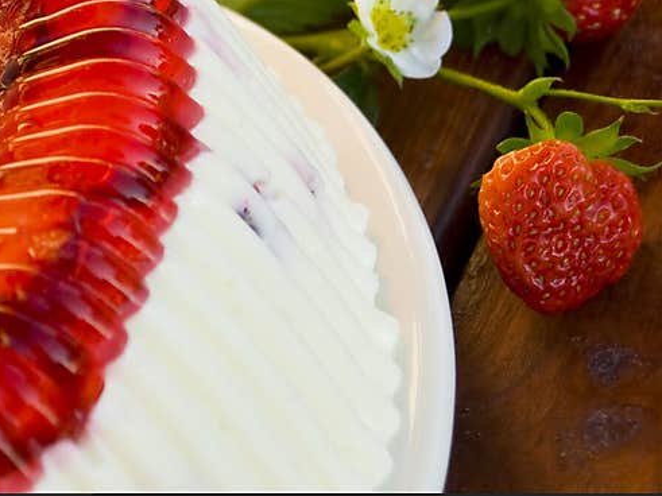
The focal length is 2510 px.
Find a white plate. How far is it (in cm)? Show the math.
Position in the image: (394, 263)
Opposite edges: (248, 20), (442, 485)
Size in the image = sqrt((442 - 248)**2 + (485 - 20)**2) = 504 px
Physical size ~ 7.9 cm
Depth = focal length * physical size / size in the image = 2510 * 7.9 / 504 = 39.3 cm
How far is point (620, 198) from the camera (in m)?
0.39
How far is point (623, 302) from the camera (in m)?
0.40
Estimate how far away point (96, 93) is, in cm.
34.8
